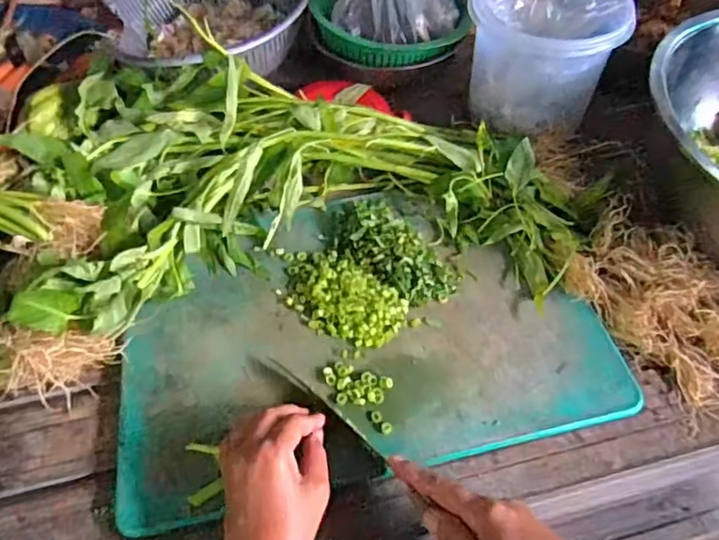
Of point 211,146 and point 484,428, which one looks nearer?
point 484,428

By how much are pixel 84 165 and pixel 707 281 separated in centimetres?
65.0

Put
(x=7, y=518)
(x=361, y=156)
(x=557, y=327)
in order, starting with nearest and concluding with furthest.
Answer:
(x=7, y=518)
(x=557, y=327)
(x=361, y=156)

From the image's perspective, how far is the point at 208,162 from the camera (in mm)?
656

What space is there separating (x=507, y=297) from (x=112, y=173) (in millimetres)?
436

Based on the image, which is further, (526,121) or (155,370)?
(526,121)

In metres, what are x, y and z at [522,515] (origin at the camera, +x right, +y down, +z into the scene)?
(0.108, 0.161, 0.409)

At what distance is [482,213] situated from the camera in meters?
0.616

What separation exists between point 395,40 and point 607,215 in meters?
0.325

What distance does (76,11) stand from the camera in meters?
0.850

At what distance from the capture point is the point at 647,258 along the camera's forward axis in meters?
0.582

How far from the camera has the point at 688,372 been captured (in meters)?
0.542

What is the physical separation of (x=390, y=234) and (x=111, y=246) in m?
0.282

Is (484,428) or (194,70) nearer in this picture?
(484,428)

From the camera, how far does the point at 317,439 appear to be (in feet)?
1.592

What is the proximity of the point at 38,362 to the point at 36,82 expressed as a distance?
19.12 inches

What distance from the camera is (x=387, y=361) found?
53.9 centimetres

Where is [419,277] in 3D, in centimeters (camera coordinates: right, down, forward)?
(5.9, 0.6, 57.4)

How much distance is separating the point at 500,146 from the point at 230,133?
1.012 ft

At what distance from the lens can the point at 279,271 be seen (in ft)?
1.964

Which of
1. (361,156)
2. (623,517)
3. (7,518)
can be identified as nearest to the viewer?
(7,518)

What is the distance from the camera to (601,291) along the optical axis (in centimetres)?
57.0

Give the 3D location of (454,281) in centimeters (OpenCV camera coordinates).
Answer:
(9.5, 1.0, 58.9)
